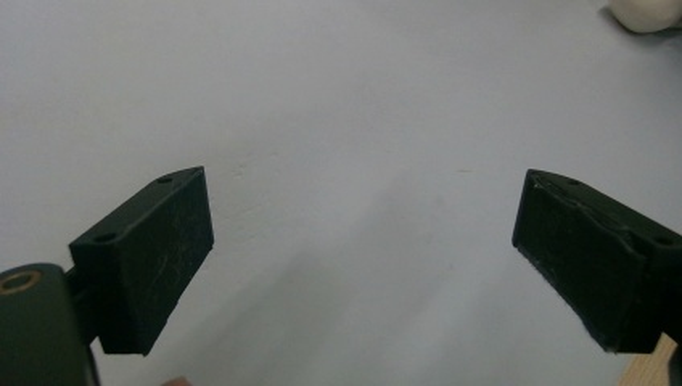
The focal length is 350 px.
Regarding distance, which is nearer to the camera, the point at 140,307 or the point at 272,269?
the point at 140,307

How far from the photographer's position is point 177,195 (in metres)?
0.083

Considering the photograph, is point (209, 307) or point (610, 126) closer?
point (209, 307)

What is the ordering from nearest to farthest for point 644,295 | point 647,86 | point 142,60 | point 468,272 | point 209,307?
point 644,295 → point 209,307 → point 468,272 → point 142,60 → point 647,86

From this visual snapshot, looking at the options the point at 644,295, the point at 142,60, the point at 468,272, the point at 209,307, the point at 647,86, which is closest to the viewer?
the point at 644,295

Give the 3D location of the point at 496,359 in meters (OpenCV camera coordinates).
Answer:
(0.061, 0.066, 0.137)

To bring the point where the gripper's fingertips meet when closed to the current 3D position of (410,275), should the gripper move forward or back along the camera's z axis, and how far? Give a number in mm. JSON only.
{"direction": "forward", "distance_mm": 41}

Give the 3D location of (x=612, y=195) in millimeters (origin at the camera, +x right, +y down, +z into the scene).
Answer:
(145, 1, 185)

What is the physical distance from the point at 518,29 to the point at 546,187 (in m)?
0.214

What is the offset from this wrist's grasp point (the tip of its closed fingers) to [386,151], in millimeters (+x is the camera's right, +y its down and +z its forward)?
(19, -16, 71)

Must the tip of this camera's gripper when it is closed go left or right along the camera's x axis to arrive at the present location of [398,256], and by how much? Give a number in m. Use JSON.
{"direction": "right", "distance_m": 0.020}

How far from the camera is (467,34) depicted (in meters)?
0.236

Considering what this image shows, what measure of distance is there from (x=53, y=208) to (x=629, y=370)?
0.797 feet

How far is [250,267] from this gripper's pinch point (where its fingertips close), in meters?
0.064

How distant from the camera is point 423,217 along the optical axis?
16.3 centimetres

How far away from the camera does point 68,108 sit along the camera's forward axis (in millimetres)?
165

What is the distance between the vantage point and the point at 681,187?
0.636 feet

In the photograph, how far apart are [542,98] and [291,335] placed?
0.657 ft

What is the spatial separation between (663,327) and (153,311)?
0.098m

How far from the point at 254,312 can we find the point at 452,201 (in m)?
0.103

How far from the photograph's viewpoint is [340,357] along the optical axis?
0.427ft

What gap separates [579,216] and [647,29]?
11.48 inches

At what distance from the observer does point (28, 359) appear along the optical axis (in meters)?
0.047

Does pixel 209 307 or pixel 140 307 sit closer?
pixel 140 307

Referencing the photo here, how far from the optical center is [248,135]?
6.77 inches

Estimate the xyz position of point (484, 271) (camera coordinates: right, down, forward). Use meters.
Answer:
(0.064, 0.034, 0.155)

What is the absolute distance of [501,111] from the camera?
20.4 centimetres
